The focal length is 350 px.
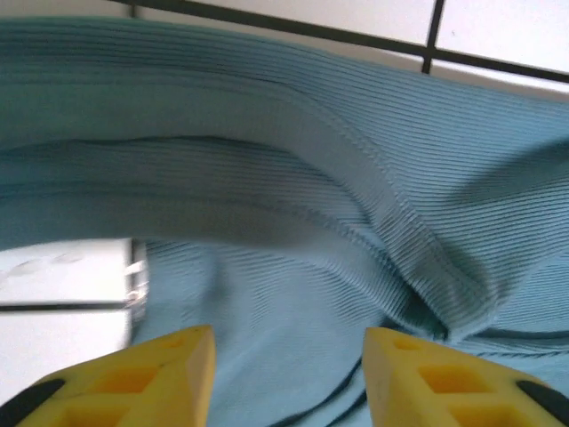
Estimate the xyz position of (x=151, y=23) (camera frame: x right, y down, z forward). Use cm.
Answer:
(-3.7, -5.4, 9.9)

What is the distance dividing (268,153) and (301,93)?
0.022 m

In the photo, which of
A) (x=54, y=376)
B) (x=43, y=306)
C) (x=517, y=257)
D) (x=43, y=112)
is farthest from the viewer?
(x=517, y=257)

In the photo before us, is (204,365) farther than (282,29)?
No

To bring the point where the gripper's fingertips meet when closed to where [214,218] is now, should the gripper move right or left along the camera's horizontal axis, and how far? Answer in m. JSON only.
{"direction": "left", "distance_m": 0.024}

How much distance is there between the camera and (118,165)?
4.26 inches

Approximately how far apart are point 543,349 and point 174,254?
18.9 cm

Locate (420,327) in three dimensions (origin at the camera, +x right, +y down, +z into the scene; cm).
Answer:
(5.9, 4.8, 15.0)

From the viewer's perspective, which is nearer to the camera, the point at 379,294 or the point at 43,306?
the point at 43,306

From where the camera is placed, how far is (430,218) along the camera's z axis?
0.459ft

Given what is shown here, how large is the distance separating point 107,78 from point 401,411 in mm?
108

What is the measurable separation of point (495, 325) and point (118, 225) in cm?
17.6

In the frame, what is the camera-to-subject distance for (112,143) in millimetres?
107

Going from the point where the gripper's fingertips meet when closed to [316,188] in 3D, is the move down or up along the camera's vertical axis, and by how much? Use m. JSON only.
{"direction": "up", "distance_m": 0.044}

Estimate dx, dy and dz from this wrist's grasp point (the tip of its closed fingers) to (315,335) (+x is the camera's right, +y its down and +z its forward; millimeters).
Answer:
(12, 17, 57)

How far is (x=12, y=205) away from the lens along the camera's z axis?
0.339 feet

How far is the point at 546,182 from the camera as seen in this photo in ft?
0.462

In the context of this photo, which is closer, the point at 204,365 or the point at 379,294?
the point at 204,365

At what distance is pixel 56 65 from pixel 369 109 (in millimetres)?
97

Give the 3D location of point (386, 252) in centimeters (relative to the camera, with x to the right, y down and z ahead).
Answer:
(4.2, 1.5, 14.3)

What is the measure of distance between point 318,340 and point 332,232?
0.051 metres

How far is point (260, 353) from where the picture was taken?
0.147 m

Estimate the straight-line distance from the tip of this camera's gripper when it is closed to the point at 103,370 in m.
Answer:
0.045

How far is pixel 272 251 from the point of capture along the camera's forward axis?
0.125 metres

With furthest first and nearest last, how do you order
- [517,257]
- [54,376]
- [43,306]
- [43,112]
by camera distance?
[517,257], [43,306], [43,112], [54,376]

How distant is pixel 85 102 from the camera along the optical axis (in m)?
0.097

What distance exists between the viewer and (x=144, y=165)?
0.110 m
